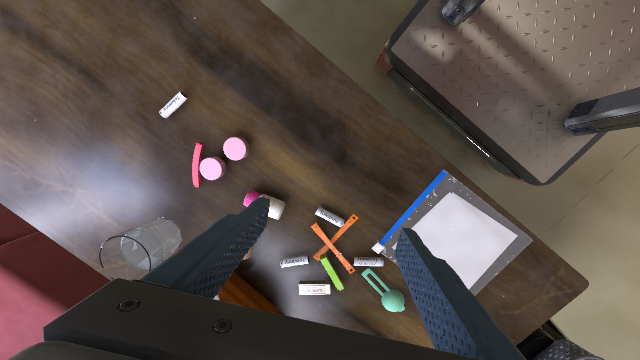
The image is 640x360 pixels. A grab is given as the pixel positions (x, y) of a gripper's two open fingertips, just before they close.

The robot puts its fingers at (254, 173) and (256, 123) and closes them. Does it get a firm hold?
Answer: No

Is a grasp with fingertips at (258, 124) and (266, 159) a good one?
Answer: No

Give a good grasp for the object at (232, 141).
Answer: [[233, 130], [243, 165]]

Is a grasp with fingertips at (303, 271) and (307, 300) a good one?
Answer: Yes

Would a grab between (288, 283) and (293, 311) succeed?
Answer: No

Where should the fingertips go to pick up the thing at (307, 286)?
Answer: [[314, 275], [315, 296]]

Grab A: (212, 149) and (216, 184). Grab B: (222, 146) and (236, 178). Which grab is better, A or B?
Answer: A

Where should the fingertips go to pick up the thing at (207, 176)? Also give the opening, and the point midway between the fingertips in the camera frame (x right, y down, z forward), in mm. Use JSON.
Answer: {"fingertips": [[208, 151], [222, 183]], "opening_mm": 57, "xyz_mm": [-171, -20, 429]}

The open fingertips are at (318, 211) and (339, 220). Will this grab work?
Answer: No

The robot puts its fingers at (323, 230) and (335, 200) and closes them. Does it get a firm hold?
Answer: Yes

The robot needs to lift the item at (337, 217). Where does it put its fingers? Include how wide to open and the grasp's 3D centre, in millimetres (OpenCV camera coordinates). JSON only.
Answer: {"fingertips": [[323, 225], [334, 206]], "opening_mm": 39, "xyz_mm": [15, 60, 435]}

